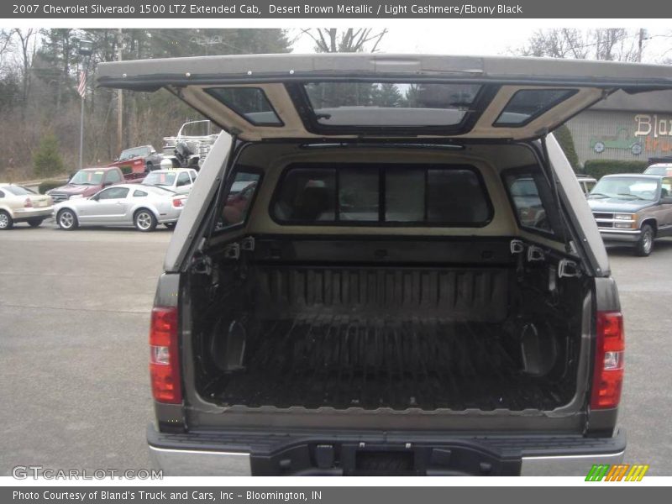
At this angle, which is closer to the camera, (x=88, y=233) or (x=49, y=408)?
(x=49, y=408)

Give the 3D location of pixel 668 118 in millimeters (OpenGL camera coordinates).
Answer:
(20091, 8052, -39625)

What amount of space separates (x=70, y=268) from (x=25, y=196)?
33.5 feet

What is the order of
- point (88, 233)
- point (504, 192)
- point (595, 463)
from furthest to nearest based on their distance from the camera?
1. point (88, 233)
2. point (504, 192)
3. point (595, 463)

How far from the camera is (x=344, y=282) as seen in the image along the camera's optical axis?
493 centimetres

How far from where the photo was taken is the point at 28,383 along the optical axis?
589 cm

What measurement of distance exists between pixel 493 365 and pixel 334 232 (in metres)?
1.60

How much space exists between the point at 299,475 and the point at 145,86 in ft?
5.86

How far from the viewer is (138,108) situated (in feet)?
158

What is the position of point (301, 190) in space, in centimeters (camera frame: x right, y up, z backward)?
(-26, 47, -499)

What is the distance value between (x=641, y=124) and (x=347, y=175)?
1530 inches

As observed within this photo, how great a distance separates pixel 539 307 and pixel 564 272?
62 cm

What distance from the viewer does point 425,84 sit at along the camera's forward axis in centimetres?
270

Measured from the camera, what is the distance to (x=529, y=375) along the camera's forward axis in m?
3.77

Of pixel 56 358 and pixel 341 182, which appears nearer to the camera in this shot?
pixel 341 182

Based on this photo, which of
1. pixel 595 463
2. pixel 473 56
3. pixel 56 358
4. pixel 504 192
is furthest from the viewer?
pixel 56 358

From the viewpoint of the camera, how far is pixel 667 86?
8.14 feet

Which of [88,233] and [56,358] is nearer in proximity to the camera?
[56,358]

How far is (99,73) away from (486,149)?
2.79 meters

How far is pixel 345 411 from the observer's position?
3059mm

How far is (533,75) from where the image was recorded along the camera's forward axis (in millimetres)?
2424

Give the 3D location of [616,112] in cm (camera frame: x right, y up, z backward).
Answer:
(1631, 814, -3816)

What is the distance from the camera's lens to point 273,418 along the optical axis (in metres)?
3.07
